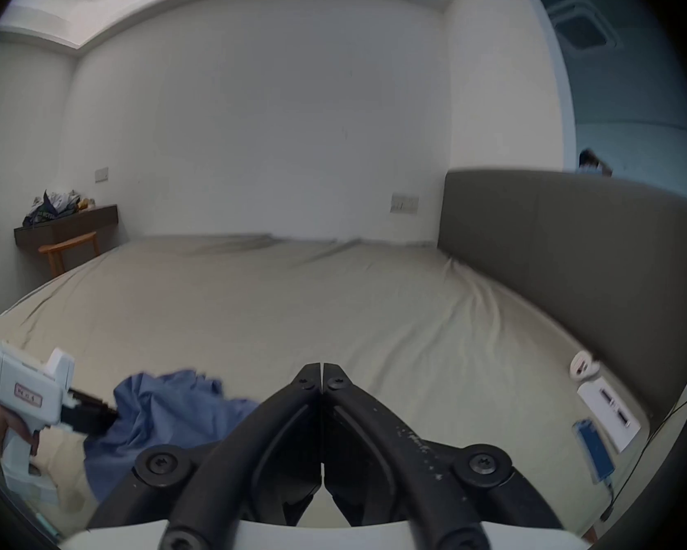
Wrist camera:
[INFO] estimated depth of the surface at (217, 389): 31.5 centimetres
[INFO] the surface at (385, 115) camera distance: 115.1 centimetres
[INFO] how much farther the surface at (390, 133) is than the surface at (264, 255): 19.2 centimetres
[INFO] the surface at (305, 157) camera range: 119.3 centimetres
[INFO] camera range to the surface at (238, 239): 118.6 centimetres
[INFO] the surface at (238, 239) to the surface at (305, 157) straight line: 60.1 centimetres
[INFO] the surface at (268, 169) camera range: 118.8 centimetres
